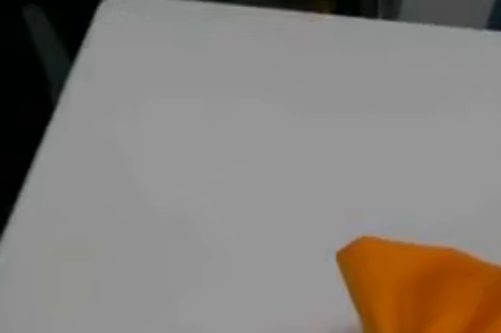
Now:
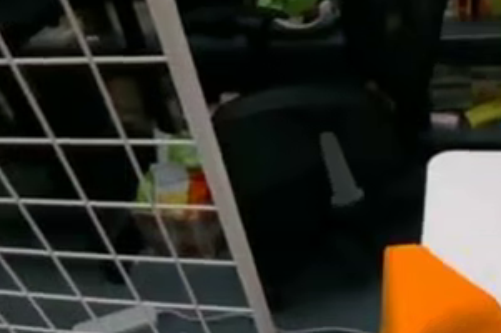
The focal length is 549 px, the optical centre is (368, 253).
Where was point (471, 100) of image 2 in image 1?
hidden
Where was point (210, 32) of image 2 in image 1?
out of view
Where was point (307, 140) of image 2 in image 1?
[6, 13]
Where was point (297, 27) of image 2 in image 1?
out of view
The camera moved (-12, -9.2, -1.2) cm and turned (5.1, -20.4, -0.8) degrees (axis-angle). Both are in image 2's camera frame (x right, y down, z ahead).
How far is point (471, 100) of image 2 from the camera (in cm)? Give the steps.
Match in image 1: hidden, so can't triangulate
Estimated depth: about 187.2 cm
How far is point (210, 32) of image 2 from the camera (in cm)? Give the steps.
Match in image 1: out of view, so can't triangulate
Estimated depth: about 167.2 cm
